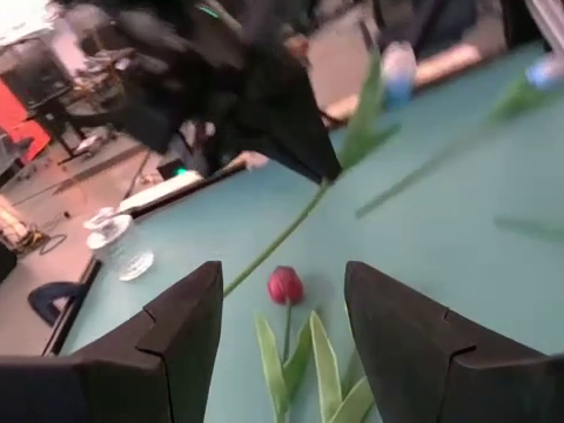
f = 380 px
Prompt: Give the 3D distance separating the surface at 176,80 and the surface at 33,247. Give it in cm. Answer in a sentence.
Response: Measured in 3D, the distance from the surface at 176,80 to the surface at 33,247 is 395.9cm.

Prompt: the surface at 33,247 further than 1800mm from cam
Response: Yes.

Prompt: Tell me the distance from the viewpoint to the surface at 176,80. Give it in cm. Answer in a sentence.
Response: The distance between the lens and the surface at 176,80 is 21.1cm.

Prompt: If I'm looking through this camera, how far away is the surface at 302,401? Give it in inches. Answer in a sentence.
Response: Seen from the camera, the surface at 302,401 lies at a depth of 11.5in.

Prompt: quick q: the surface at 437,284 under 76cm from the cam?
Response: Yes.

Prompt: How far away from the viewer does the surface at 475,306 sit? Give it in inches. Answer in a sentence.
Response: The camera sees the surface at 475,306 at a depth of 11.9in.

